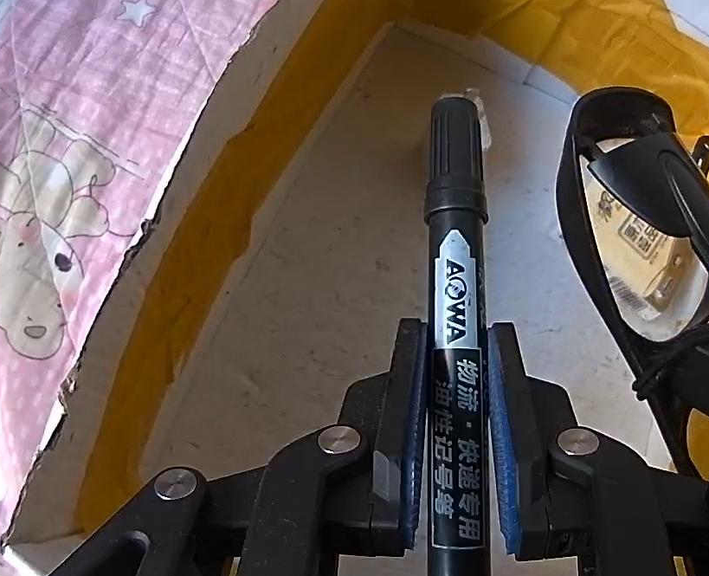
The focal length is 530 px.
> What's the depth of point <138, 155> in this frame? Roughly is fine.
24 centimeters
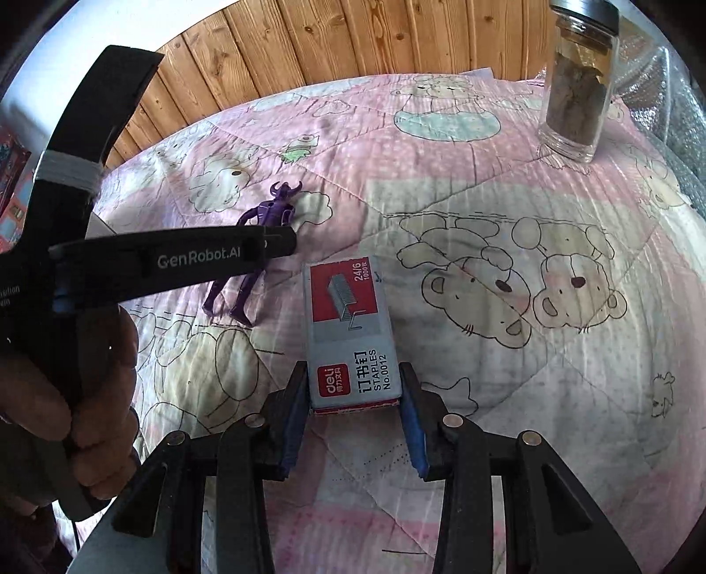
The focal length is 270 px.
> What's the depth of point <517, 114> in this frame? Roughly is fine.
20 centimeters
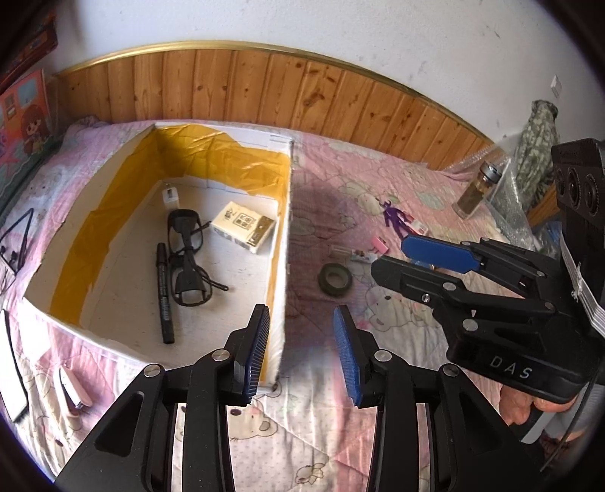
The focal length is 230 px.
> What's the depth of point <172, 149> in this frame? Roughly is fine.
29 centimeters
